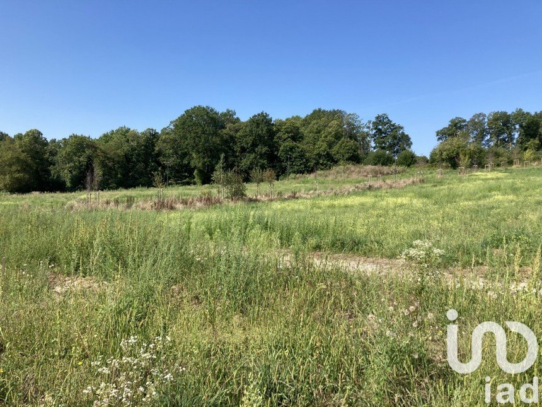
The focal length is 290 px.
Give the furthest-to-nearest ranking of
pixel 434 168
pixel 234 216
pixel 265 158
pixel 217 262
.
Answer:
1. pixel 265 158
2. pixel 434 168
3. pixel 234 216
4. pixel 217 262

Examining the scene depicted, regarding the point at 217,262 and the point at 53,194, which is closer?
the point at 217,262

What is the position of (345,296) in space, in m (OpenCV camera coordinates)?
(1.04, 1.29, 4.02)

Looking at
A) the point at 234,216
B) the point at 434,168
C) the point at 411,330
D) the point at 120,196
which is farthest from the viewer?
the point at 434,168

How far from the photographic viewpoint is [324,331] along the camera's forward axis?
9.87 ft

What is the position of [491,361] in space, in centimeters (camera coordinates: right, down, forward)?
(186, 133, 242)

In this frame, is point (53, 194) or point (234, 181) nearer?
point (234, 181)

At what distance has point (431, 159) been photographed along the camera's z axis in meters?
59.0

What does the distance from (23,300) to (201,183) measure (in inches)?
2180

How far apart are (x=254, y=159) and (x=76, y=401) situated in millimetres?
59758

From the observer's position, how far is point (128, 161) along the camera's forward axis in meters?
56.8

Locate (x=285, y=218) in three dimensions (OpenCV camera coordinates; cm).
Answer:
(52, 56, 1058)

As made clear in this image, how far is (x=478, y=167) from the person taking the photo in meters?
52.7

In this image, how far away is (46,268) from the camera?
5.23 m

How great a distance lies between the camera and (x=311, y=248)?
742cm

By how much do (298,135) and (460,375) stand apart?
68.0 meters

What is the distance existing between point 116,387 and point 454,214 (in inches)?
491

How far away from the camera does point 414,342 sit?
267 cm

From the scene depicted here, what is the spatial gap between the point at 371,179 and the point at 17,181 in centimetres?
5182

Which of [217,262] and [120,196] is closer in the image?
[217,262]

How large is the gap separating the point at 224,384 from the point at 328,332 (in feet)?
3.89

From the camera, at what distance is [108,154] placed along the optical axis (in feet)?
169

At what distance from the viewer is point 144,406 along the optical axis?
2092 mm
